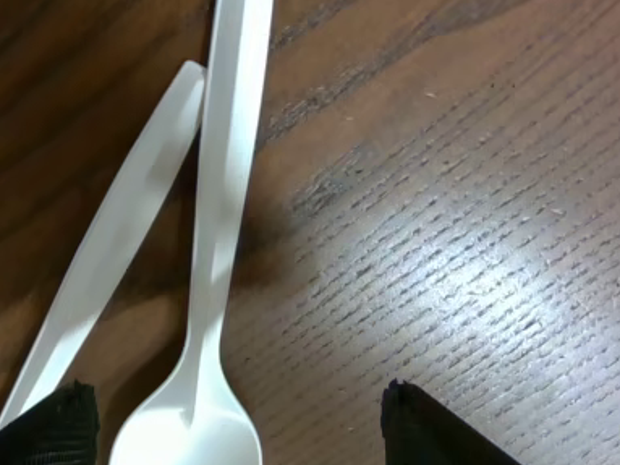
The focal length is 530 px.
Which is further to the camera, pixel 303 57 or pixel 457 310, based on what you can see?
pixel 457 310

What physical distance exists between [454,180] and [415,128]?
1.6cm

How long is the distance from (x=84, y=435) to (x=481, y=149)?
0.101m

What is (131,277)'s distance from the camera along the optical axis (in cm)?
11.8

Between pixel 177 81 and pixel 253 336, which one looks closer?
pixel 177 81

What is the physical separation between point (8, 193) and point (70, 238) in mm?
17

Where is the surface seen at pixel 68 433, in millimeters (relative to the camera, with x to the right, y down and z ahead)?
(-38, 32, 78)

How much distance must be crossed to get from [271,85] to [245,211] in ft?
0.093

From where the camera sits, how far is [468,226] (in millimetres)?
130

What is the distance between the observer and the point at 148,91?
0.107m

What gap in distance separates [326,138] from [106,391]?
0.267ft

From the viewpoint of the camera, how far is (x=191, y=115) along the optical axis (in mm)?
109

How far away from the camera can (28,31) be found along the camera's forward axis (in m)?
0.098

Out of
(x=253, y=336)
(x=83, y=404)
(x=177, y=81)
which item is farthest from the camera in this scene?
(x=253, y=336)

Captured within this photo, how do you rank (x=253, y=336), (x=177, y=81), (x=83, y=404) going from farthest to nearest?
(x=253, y=336) → (x=177, y=81) → (x=83, y=404)

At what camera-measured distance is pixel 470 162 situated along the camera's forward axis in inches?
4.93

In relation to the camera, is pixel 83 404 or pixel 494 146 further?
pixel 494 146

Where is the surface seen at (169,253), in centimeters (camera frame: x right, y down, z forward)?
(-3.2, 0.5, 11.8)

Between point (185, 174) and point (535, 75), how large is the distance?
0.079 meters

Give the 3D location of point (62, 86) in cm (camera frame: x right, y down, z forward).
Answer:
(-5.2, -3.0, 10.3)

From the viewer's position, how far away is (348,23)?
0.111 meters

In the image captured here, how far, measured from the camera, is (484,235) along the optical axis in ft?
0.432

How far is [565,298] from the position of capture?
0.142m
